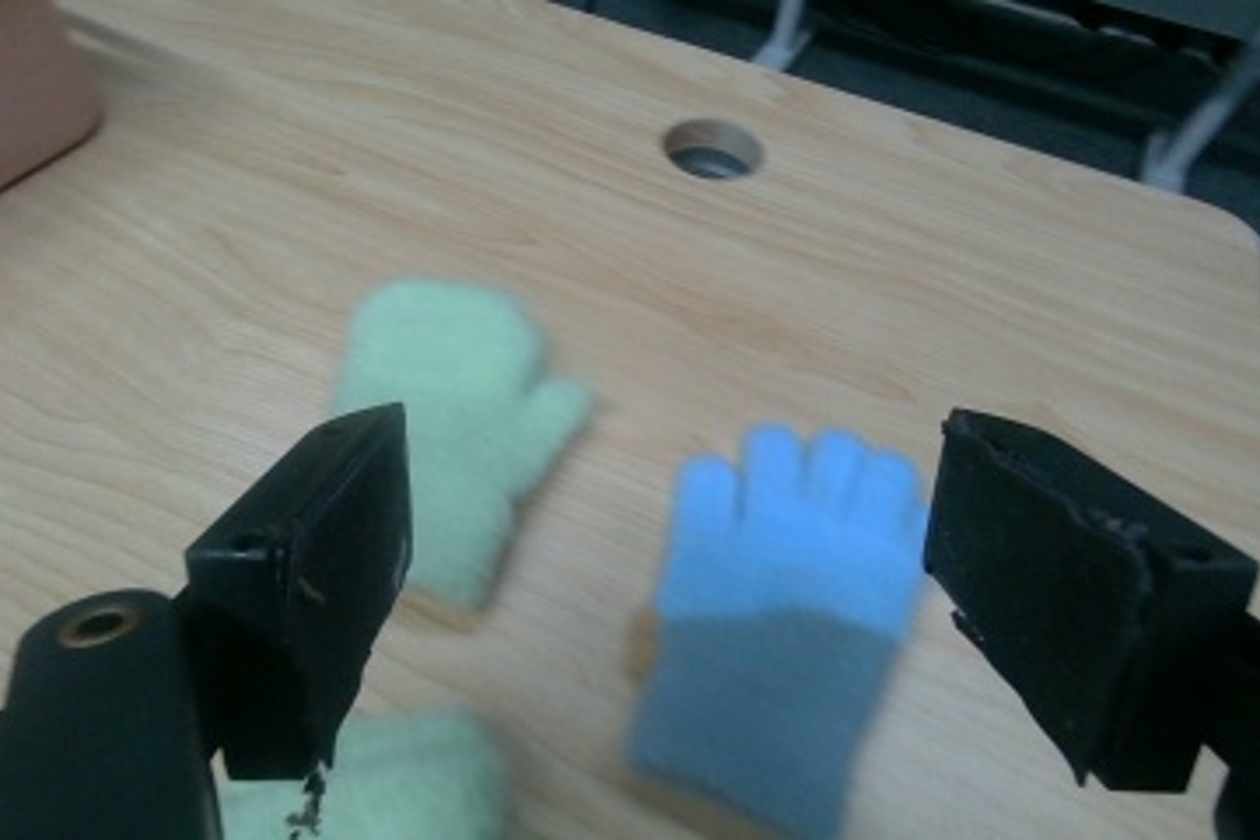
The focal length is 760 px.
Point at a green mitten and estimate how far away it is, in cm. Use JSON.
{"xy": [442, 337], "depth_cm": 25.9}
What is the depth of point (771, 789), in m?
0.188
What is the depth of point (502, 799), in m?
0.182
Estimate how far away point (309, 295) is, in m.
0.298
